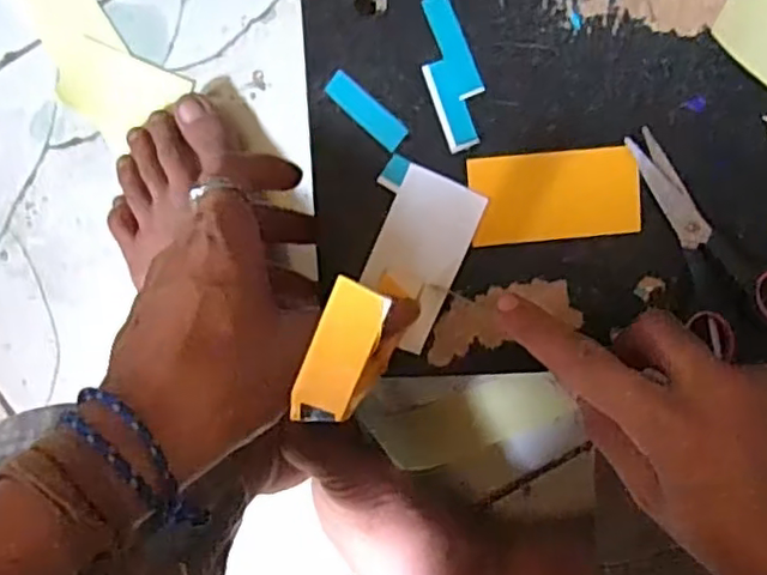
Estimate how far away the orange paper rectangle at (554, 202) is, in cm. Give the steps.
Opposite edges: (467, 186), (638, 171)
True span ≈ 7.9 cm
Apparent span = √((638 - 467)² + (186 - 171)²) = 172 px
Focal length ≈ 730 px
Depth = focal length × true span / apparent span = 730 × 7.9 / 172 = 33.5 cm
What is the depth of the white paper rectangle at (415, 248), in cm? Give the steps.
Opposite edges: (471, 189), (397, 346)
True span ≈ 8.0 cm
Apparent span = √((471 - 397)² + (346 - 189)²) = 174 px
Depth = focal length × true span / apparent span = 730 × 8.0 / 174 = 33.6 cm
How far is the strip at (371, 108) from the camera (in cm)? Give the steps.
Opposite edges: (329, 79), (401, 143)
True span ≈ 4.4 cm
Apparent span = √((401 - 329)² + (143 - 79)²) = 96 px
Depth = focal length × true span / apparent span = 730 × 4.4 / 96 = 33.5 cm
